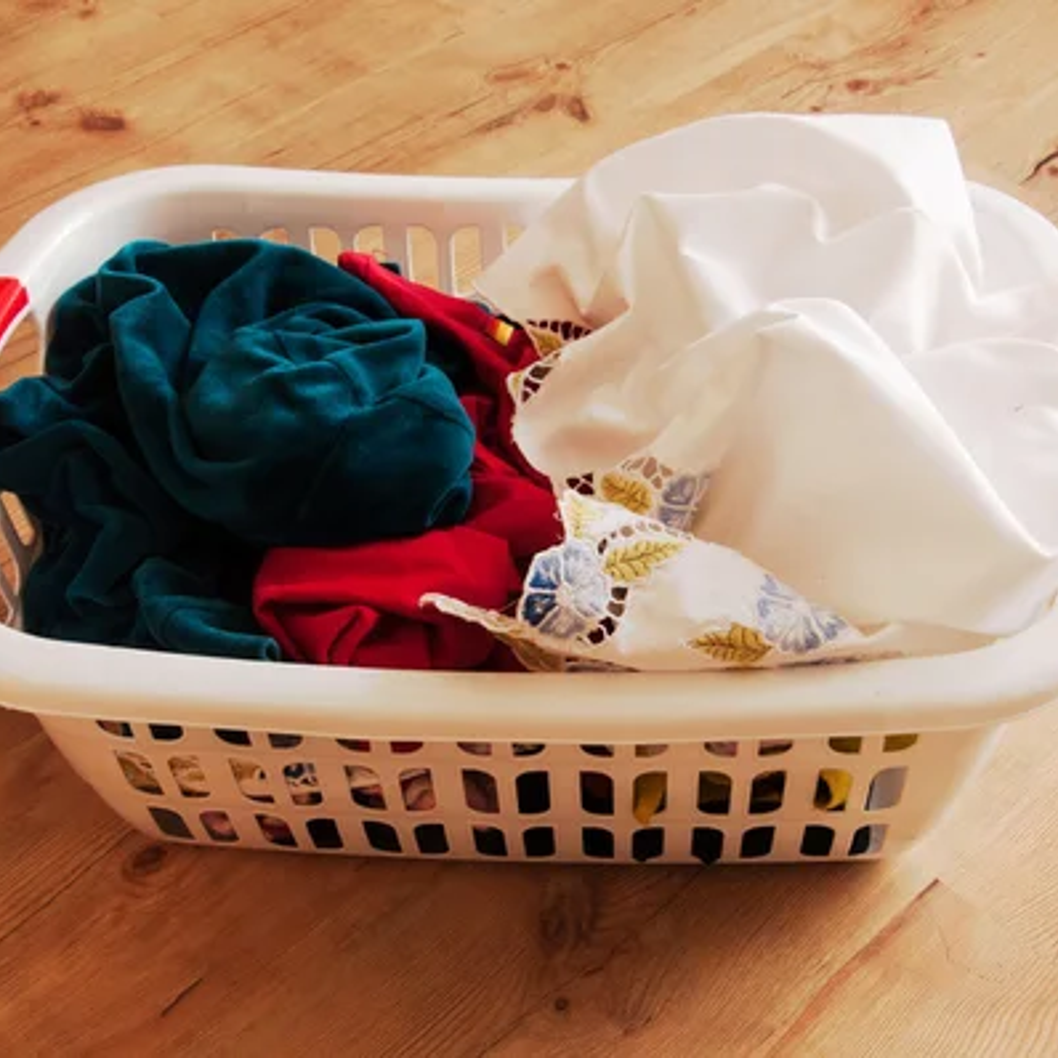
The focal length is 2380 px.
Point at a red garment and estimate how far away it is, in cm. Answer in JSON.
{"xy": [429, 562], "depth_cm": 110.9}
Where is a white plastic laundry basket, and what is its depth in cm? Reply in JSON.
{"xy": [439, 721], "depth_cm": 101.9}
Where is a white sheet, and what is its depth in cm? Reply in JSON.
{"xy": [846, 370], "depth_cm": 103.2}
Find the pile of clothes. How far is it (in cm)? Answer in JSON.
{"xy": [599, 423], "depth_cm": 114.6}
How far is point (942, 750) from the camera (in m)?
1.079
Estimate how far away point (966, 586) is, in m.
1.020
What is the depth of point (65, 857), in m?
1.199
